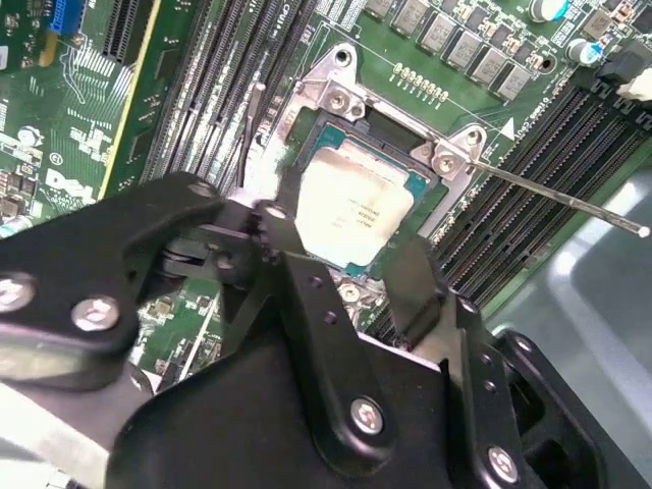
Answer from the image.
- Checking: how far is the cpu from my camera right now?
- Roughly 15.9 cm.
